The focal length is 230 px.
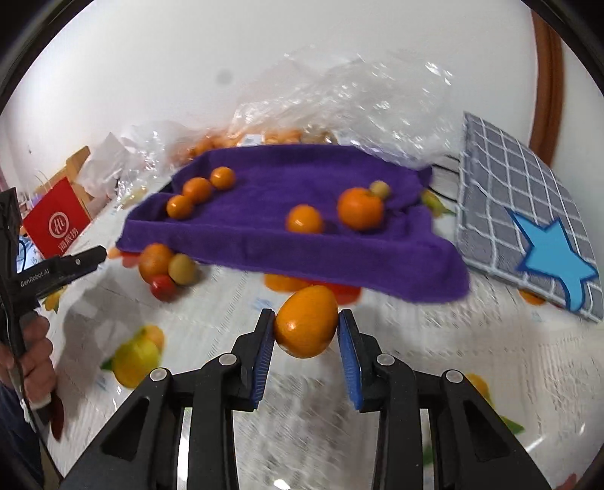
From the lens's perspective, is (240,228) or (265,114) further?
(265,114)

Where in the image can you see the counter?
(471, 377)

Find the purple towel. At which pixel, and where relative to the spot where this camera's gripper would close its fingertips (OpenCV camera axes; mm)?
(286, 241), offset (-16, -48, 47)

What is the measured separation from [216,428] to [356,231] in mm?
195

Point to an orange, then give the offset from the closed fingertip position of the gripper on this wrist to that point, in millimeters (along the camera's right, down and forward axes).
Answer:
(307, 320), offset (-1, -7, -24)

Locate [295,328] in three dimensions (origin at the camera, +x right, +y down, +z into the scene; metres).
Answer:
(-0.005, 0.033, 0.104)

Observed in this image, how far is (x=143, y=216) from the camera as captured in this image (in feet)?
0.80

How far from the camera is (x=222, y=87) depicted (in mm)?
412

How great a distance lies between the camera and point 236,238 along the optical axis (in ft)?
0.61

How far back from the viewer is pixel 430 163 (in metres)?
0.24

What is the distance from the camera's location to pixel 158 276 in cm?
18.0

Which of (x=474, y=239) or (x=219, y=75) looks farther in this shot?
(x=219, y=75)

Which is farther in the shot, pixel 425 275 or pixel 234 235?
pixel 234 235

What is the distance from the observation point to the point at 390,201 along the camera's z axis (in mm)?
237

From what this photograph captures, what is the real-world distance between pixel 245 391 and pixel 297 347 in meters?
0.04

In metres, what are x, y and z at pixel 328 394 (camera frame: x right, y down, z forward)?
(0.014, 0.084, 0.125)

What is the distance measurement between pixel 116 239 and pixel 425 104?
48.0 centimetres

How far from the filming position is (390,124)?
29.0 centimetres

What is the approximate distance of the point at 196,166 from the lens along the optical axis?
0.33 meters

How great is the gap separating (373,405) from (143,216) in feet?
1.01
